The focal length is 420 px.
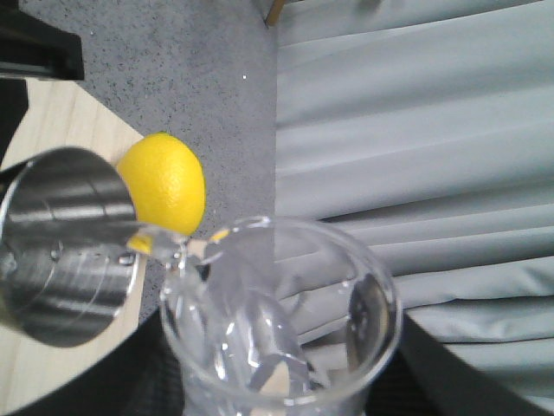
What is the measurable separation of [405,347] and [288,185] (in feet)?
2.073

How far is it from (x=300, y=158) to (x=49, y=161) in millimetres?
636

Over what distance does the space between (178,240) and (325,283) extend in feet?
0.127

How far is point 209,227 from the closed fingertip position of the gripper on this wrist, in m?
0.376

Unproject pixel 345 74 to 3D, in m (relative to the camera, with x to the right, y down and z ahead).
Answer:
(0.116, -0.221, 0.753)

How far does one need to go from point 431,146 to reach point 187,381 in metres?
0.622

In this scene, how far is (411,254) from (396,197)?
3.91 inches

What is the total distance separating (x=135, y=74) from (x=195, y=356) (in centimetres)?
35.7

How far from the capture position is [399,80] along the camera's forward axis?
0.715m

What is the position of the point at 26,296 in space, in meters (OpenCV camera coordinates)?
(-0.067, 0.026, 0.113)

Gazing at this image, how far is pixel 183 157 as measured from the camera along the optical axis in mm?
305

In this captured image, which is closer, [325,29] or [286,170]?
[286,170]

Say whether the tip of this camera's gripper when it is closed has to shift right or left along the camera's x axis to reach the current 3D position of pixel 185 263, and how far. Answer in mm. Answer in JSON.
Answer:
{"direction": "left", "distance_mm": 24}

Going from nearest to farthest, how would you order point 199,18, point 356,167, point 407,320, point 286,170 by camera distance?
1. point 407,320
2. point 199,18
3. point 356,167
4. point 286,170

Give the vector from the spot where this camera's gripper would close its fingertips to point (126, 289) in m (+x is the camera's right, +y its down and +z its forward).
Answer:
(-0.045, -0.006, 0.005)

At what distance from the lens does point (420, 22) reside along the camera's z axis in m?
0.747

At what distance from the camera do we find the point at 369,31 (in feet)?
2.539

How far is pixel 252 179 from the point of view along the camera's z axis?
624 millimetres

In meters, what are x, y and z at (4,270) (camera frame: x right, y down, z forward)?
(-0.071, 0.018, 0.110)

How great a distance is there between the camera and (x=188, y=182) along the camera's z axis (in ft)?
0.977

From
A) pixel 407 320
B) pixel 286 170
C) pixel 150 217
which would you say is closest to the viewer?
pixel 407 320

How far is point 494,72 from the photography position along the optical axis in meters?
0.673

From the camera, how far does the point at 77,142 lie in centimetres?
29.0

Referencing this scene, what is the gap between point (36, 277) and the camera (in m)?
0.116

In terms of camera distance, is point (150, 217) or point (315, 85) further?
point (315, 85)

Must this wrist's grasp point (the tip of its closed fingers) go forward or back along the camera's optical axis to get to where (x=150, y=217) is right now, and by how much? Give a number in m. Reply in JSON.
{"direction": "forward", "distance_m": 0.165}
